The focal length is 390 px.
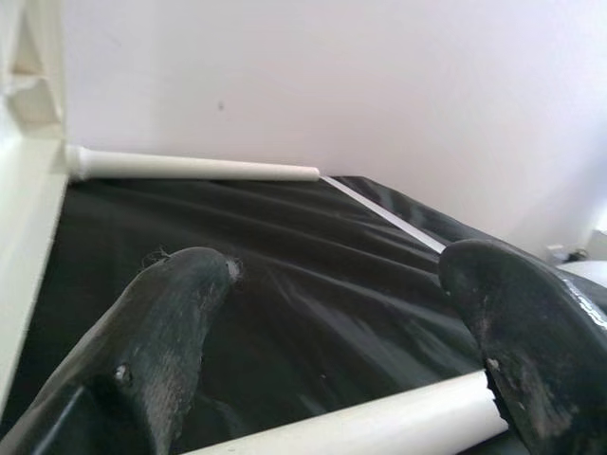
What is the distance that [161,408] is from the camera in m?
0.064

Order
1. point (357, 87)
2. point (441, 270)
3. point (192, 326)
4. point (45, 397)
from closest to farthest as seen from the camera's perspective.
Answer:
point (45, 397)
point (192, 326)
point (441, 270)
point (357, 87)

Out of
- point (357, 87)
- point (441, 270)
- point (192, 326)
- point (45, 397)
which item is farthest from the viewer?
point (357, 87)

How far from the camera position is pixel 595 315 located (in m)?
0.062

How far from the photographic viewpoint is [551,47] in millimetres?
887

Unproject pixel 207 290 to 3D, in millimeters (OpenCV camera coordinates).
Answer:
(-22, 15, 86)

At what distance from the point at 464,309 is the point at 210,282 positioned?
0.061 m

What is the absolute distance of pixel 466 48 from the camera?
80.9 centimetres

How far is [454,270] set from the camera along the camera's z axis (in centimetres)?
9.5

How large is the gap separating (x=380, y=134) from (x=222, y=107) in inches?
13.46

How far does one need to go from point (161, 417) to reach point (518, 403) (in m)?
0.064

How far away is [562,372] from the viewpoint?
0.061 meters

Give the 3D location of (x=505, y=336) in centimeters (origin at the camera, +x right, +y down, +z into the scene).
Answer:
(3.9, 2.2, 7.4)

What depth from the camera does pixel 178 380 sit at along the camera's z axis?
0.070m

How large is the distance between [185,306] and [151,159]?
0.589 metres

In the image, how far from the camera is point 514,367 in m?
0.071

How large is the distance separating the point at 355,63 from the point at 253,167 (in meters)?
0.285

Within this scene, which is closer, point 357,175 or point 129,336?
point 129,336

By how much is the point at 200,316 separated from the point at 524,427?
6.6 cm

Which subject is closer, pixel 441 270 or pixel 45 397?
pixel 45 397

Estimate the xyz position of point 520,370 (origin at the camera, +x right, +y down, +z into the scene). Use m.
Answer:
(0.039, 0.027, 0.069)

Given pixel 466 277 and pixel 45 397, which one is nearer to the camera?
pixel 45 397

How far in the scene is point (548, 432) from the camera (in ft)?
0.210
